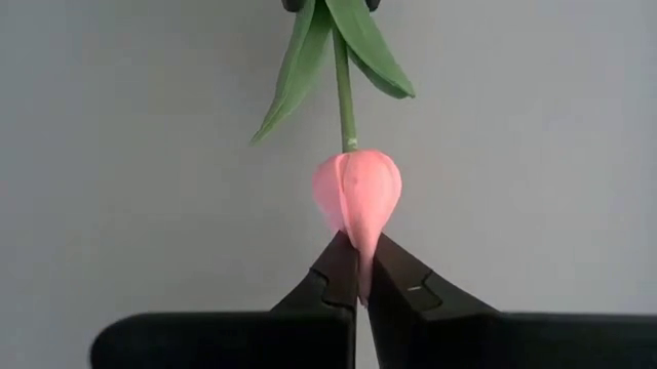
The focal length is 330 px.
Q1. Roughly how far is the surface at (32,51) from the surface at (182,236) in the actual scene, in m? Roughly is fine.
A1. They're about 0.12 m apart.

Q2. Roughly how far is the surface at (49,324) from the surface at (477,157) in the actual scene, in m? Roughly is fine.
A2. They're about 0.25 m apart.

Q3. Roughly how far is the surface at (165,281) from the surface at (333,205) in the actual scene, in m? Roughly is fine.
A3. They're about 0.11 m apart.

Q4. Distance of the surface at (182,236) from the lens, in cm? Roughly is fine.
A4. I'd say 17 cm.

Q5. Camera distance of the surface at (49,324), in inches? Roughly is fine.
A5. About 6 in.

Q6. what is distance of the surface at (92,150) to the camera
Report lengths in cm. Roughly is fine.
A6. Estimated at 17 cm.

